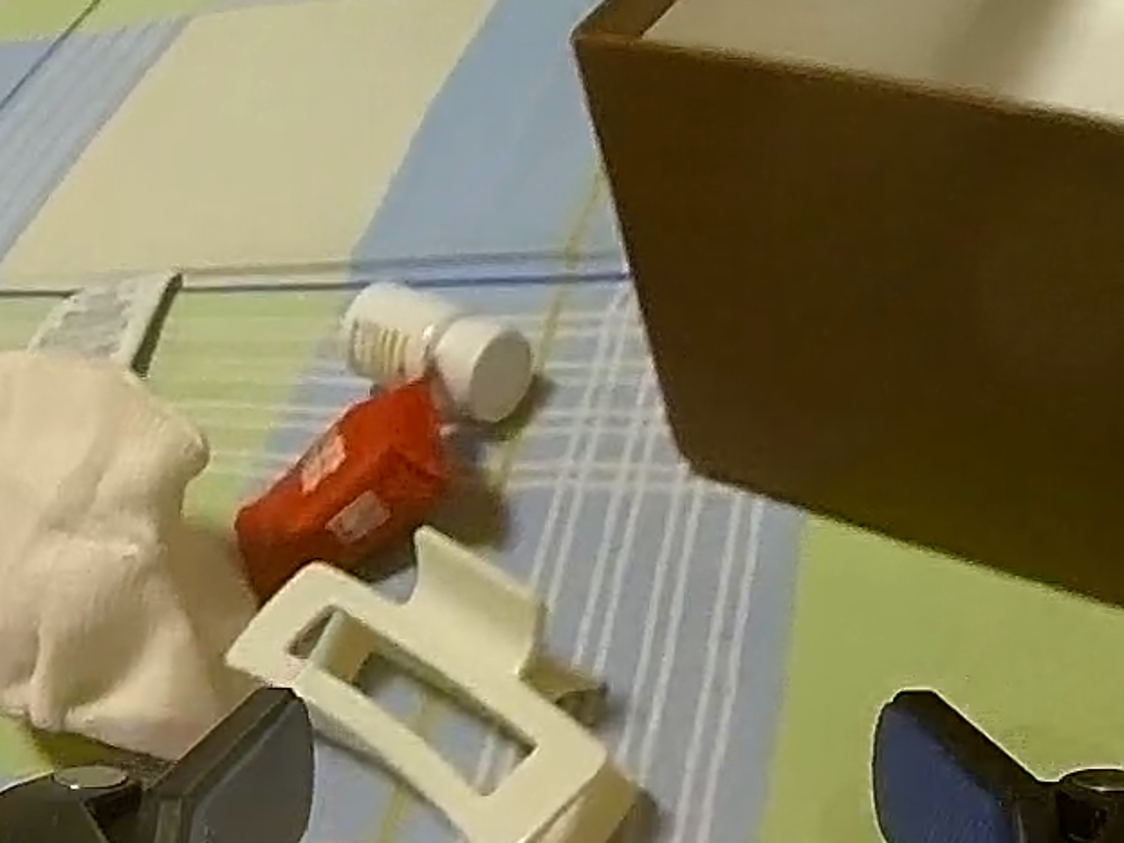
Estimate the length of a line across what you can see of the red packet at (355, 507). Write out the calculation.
Real size ≈ 3.0 cm
Edges: (314, 442), (381, 549)
Size in pixels = √((381 − 314)² + (549 − 442)²) = 126 px
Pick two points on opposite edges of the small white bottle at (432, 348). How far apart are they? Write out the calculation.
Real size ≈ 5.3 cm
Edges: (346, 314), (530, 388)
Size in pixels = √((530 − 346)² + (388 − 314)²) = 198 px
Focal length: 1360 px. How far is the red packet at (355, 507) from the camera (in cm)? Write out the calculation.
Distance = focal length × real size ÷ size in pixels = 1360 × 3.0 ÷ 126 = 32.4 cm
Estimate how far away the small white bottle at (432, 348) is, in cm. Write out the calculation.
Distance = focal length × real size ÷ size in pixels = 1360 × 5.3 ÷ 198 = 36.4 cm
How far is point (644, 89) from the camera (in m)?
0.24
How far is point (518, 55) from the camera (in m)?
0.47
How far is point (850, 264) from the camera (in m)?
0.24
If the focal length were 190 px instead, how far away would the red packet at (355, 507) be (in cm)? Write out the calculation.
Distance = focal length × real size ÷ size in pixels = 190 × 3.0 ÷ 126 = 4.5 cm
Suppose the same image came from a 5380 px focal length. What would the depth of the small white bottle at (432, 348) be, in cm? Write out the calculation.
Distance = focal length × real size ÷ size in pixels = 5380 × 5.3 ÷ 198 = 144.0 cm
